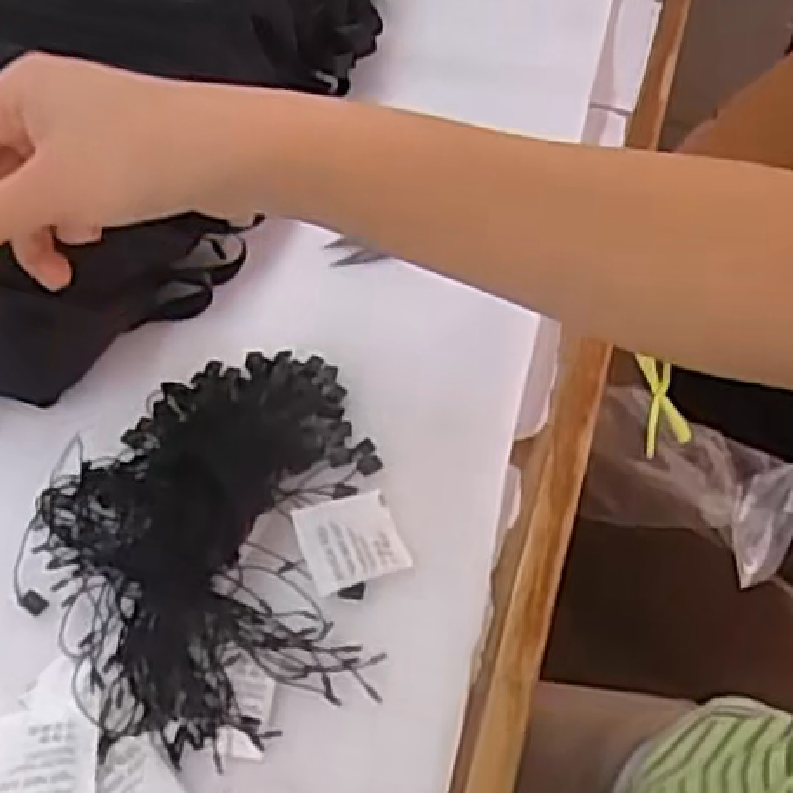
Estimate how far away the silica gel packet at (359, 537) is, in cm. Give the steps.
Endpoints: (302, 559), (395, 523)
Physical size ≈ 4.2 cm
Size in pixels = √((395 - 302)² + (559 - 523)²) = 100 px
Focal length ≈ 1090 px
Distance = focal length · physical size / size in pixels = 1090 · 4.2 / 100 = 45.8 cm
